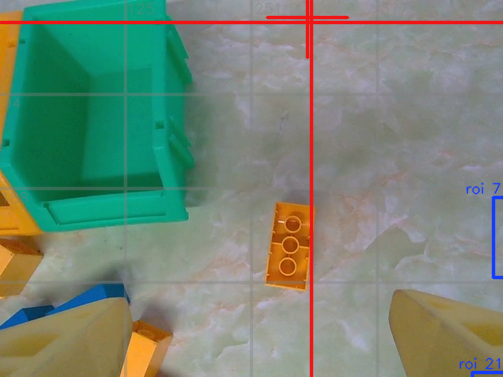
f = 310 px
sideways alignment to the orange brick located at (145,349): 7.8 cm left
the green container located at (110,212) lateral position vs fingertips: 11.4 cm left
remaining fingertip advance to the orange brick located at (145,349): 7.8 cm
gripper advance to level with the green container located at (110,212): 13.9 cm
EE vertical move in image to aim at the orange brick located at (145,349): down
